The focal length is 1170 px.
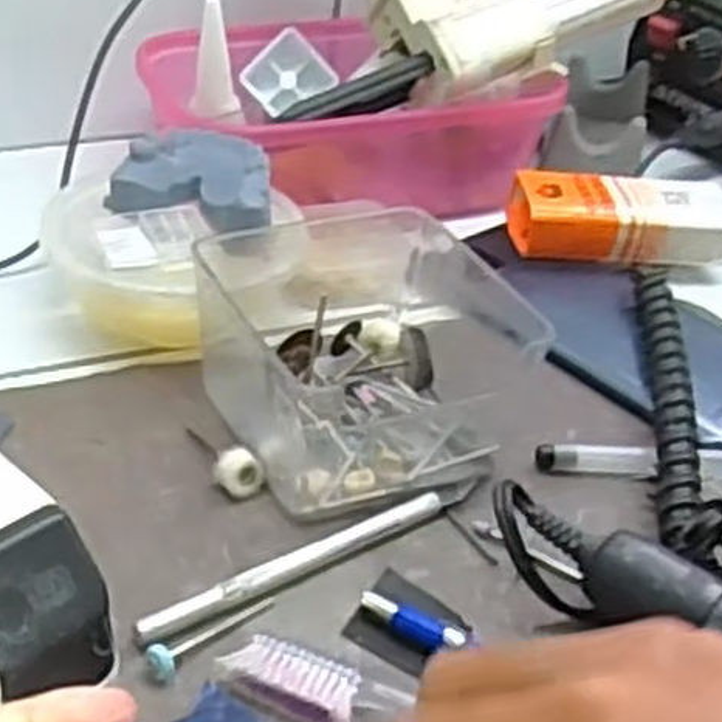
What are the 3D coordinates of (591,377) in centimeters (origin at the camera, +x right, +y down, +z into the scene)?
(9.1, 0.7, 47.2)

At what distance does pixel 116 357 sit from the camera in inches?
17.70

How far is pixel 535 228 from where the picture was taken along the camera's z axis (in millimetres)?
522

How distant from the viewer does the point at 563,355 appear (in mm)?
482

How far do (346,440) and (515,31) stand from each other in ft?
0.740

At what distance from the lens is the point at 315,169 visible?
538 millimetres

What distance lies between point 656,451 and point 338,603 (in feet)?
0.444

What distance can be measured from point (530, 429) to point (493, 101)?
178 mm

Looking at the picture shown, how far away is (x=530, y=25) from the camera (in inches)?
21.17

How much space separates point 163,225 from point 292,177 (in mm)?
99

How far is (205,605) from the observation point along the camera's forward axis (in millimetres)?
345

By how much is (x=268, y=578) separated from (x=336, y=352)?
121mm

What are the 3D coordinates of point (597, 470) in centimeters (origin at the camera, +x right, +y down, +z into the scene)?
(8.4, 3.9, 42.5)

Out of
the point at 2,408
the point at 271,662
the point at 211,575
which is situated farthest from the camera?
the point at 2,408

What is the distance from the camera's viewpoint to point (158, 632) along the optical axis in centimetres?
33.6

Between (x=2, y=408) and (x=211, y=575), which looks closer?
(x=211, y=575)

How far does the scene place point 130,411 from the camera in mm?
425

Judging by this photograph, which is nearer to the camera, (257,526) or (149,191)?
(257,526)

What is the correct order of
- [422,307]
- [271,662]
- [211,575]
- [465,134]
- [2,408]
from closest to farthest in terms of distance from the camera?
[271,662]
[211,575]
[2,408]
[422,307]
[465,134]

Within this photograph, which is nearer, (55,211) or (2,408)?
(2,408)

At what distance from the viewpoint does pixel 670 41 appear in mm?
648

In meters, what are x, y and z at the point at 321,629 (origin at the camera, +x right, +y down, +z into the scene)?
(-0.012, 0.081, 0.351)

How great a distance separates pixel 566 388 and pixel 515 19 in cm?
17.6
